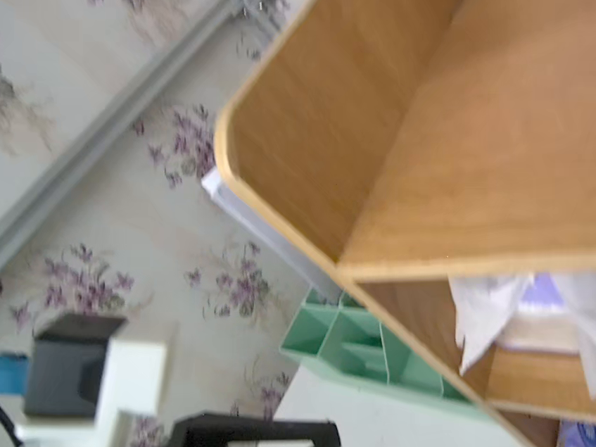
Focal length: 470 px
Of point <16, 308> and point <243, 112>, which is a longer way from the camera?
point <16, 308>
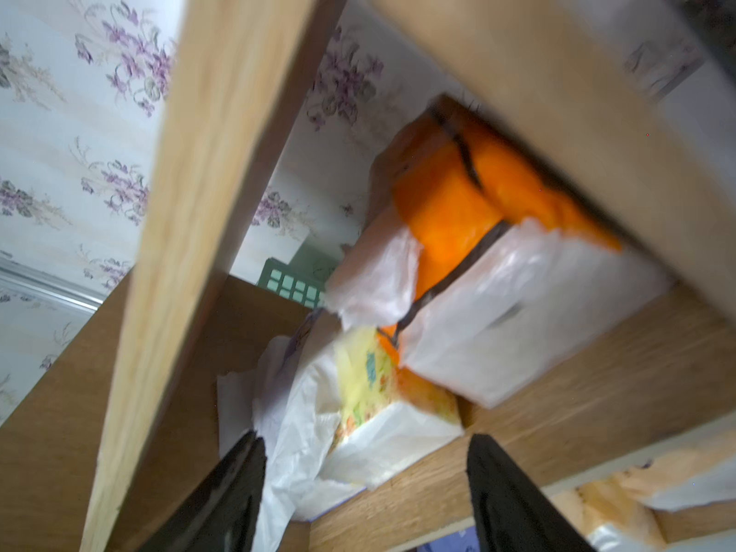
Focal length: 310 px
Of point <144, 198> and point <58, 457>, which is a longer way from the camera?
point <144, 198>
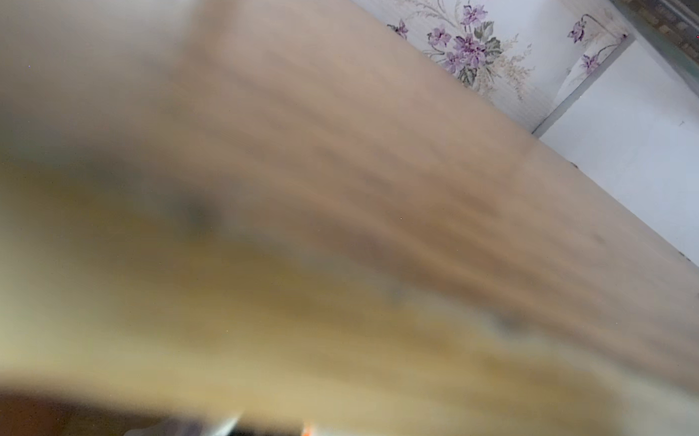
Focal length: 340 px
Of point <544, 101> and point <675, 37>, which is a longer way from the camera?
point <544, 101>
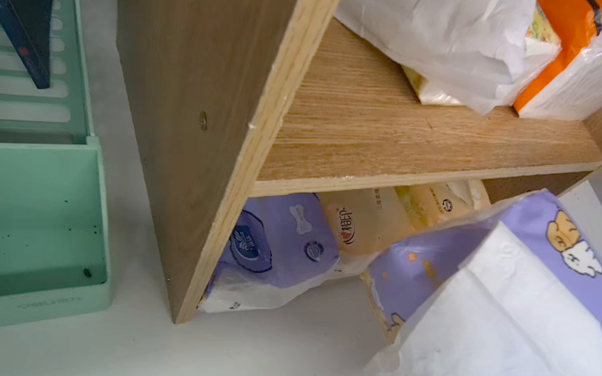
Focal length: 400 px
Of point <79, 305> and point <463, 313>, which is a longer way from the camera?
point <79, 305>
